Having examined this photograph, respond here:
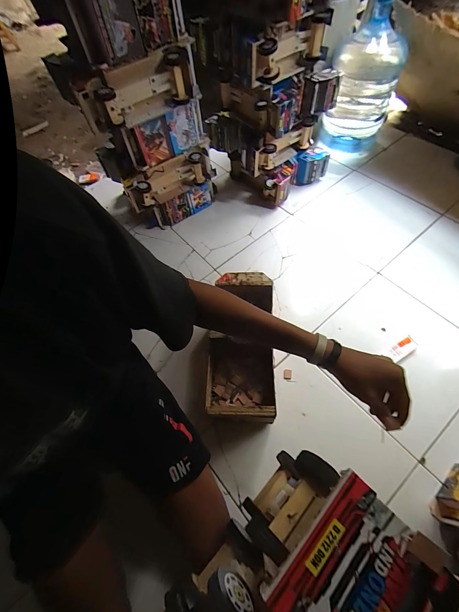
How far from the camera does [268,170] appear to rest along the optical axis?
1.037 m

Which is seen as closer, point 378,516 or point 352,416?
point 378,516

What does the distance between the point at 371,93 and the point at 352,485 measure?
133.2cm

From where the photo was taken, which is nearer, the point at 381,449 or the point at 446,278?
the point at 381,449

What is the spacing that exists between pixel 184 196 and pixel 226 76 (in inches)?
16.33

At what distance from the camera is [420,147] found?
126.8 centimetres

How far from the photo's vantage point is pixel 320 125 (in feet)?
4.172

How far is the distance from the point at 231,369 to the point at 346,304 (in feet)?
1.480

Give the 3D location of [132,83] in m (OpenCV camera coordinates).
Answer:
(-0.252, -0.575, 0.711)

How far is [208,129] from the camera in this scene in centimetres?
105.1

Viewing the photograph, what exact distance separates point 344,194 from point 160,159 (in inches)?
29.49

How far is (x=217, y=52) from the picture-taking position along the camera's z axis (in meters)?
0.890

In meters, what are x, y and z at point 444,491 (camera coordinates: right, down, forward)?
(0.493, 0.426, 0.631)

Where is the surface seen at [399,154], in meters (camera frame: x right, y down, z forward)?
(0.809, -0.723, 1.310)

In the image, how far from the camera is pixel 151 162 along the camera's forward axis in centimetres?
86.9

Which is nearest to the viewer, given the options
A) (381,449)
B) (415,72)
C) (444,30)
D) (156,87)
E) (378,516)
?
(378,516)

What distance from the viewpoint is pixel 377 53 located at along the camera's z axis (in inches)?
38.88

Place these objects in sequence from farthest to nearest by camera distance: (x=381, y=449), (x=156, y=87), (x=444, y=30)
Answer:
1. (x=444, y=30)
2. (x=156, y=87)
3. (x=381, y=449)

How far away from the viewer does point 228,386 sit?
708mm

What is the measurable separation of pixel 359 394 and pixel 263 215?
0.872 meters

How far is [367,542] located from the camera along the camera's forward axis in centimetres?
25.7

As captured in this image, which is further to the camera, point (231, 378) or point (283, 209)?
point (283, 209)

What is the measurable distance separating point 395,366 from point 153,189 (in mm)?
901
